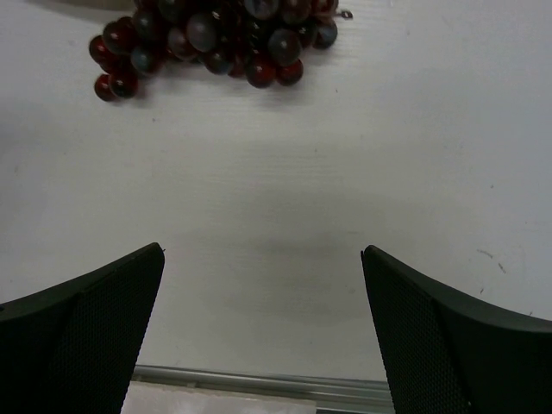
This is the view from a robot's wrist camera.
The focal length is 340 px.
**Question:** Estimate depth: the spot at pixel (x=32, y=111).
**Answer:** Roughly 27.7 cm.

**Question:** Guess how far the spot at pixel (x=343, y=242) is from the lens.
**Answer:** Close to 29.2 cm.

**Question:** I want the one farther from the camera, the spot at pixel (x=151, y=274) or the spot at pixel (x=425, y=122).
**Answer:** The spot at pixel (x=425, y=122) is deeper.

**Question:** From this vantage point, how far off is the spot at pixel (x=517, y=67)?
**Answer:** It's 24.3 cm away.

